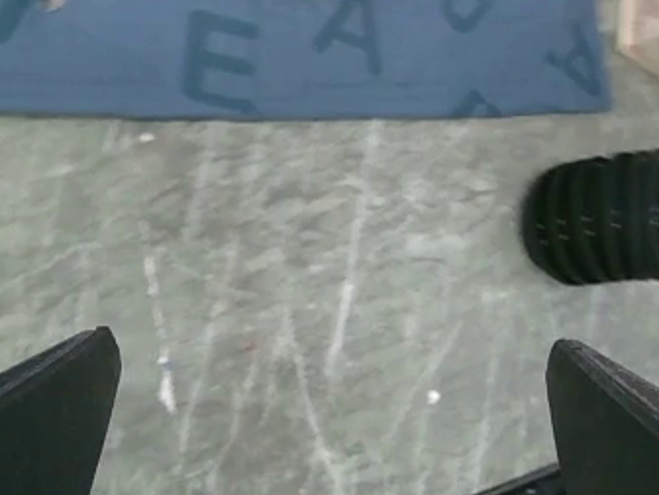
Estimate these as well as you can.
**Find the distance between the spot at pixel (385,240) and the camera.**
About 0.49 m

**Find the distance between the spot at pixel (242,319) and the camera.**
About 0.45 m

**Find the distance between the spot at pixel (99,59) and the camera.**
About 0.41 m

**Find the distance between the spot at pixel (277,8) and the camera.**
About 0.47 m

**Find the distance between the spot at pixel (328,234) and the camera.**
About 0.48 m

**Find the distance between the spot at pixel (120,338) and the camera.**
About 0.41 m

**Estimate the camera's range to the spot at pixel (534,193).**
About 0.54 m

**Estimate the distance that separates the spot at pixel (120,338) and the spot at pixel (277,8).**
About 0.21 m

